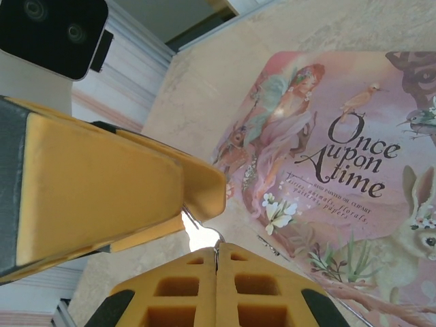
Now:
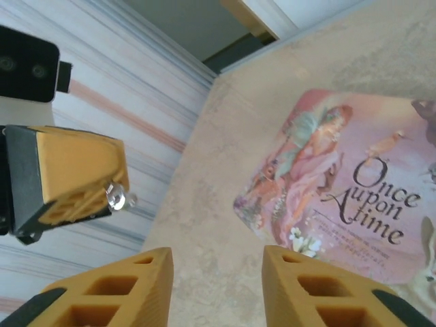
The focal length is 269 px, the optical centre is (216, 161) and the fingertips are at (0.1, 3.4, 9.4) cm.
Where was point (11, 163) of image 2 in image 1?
out of view
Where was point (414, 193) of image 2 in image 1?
[393, 143]
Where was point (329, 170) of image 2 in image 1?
[302, 131]
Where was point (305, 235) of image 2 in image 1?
[279, 200]
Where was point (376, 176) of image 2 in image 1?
[352, 131]
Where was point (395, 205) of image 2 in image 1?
[374, 158]
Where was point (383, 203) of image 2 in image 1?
[361, 157]
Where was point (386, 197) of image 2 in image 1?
[364, 151]
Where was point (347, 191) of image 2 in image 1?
[322, 149]
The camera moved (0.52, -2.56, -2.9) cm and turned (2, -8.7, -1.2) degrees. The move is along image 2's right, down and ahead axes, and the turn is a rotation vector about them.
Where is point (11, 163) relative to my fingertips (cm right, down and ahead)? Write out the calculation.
Same point in image 1: out of view, so can't triangulate
Estimated depth ≈ 14.6 cm
Right of the camera = (x - centre x) * depth / focal length = (11 - 216) * 14.6 / 269 = -11.1 cm
Down from the camera = (y - centre y) * depth / focal length = (163 - 161) * 14.6 / 269 = 0.1 cm
From the fingertips = (right, down, depth) - fingertips = (-11.1, 0.1, 14.6) - (0.1, 3.4, 9.4) = (-11.2, -3.3, 5.2) cm
Would closing now pinch that exact spot? no
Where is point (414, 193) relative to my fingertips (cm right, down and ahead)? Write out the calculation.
Same point in image 1: (393, 143)
Lens distortion: small
Corrected for the turn = (393, 143) rotated by (-2, 8.7, 1.2) degrees = (459, 155)
Shift in x = 459 - 414 = 45 px
Pixels from centre = 459 - 216 = 243 px
Depth = (focal length * move right - pixels from centre * move ahead) / shift = (269 * 0.52 - 243 * (-2.9)) / 45 = (139.88 - (-704.7)) / 45 = 844.58 / 45 = 18.8 cm
Right of the camera ≈ 14.0 cm
Down from the camera ≈ 2.2 cm
From the fingertips = (right, down, depth) - fingertips = (14.0, 2.2, 18.8) - (0.1, 3.4, 9.4) = (13.9, -1.2, 9.4) cm
Would closing now pinch that exact spot? no
